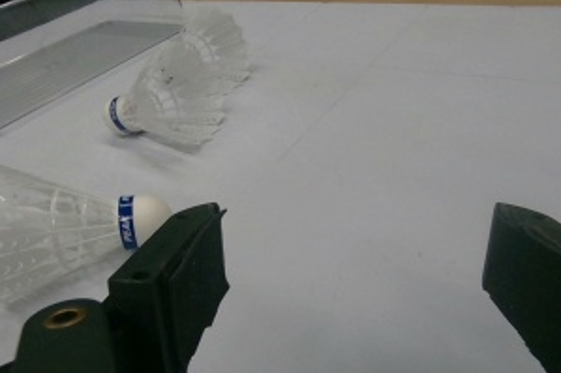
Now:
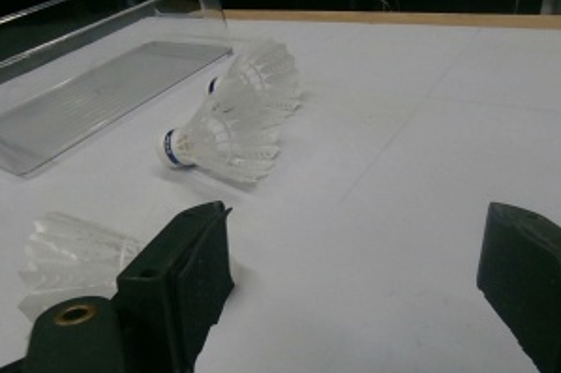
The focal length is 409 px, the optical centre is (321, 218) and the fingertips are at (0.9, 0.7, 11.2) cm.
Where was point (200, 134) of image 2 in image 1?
[146, 100]
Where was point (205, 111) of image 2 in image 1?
[151, 79]
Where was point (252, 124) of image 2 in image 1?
[198, 92]
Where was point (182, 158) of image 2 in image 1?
[128, 124]
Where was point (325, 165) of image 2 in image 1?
[268, 129]
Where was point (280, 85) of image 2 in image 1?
[229, 57]
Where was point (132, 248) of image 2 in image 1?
[66, 195]
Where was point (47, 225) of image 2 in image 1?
out of view
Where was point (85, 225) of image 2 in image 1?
[17, 174]
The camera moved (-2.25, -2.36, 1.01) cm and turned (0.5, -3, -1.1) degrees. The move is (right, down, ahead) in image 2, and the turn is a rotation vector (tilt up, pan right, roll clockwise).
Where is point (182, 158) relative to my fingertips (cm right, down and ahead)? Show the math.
In image 1: (128, 124)
Lens distortion: small
With the camera's turn undone = (128, 124) rotated by (-0.5, 3, 1.1) degrees = (156, 126)
Shift in y = 126 - 158 = -32 px
Pixels from centre = 126 - 218 = -92 px
Depth = (focal length * move down - pixels from centre * move ahead) / shift = (409 * (-2.36) - (-92) * 1.01) / (-32) = (-965.24 - (-92.92)) / (-32) = -872.32 / (-32) = 27.3 cm
Right of the camera = (x - centre x) * depth / focal length = (182 - 321) * 27.3 / 409 = -9.3 cm
Down from the camera = (y - centre y) * depth / focal length = (158 - 218) * 27.3 / 409 = -4.0 cm
Offset = (right, down, depth) - fingertips = (-9.3, -4.0, 27.3) - (0.9, 0.7, 11.2) = (-10.2, -4.7, 16.1) cm
Is that point where the fingertips would close? no
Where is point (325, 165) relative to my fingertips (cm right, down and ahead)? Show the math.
In image 1: (268, 129)
Lens distortion: small
With the camera's turn undone = (268, 129) rotated by (-0.5, 3, 1.1) degrees = (291, 132)
Shift in x = 291 - 325 = -34 px
Pixels from centre = 291 - 321 = -30 px
Depth = (focal length * move right - pixels from centre * move ahead) / shift = (409 * (-2.25) - (-30) * 1.01) / (-34) = (-920.25 - (-30.3)) / (-34) = -889.95 / (-34) = 26.2 cm
Right of the camera = (x - centre x) * depth / focal length = (325 - 321) * 26.2 / 409 = 0.3 cm
Down from the camera = (y - centre y) * depth / focal length = (165 - 218) * 26.2 / 409 = -3.4 cm
Offset = (right, down, depth) - fingertips = (0.3, -3.4, 26.2) - (0.9, 0.7, 11.2) = (-0.6, -4.1, 15.0) cm
Is that point where the fingertips would close? no
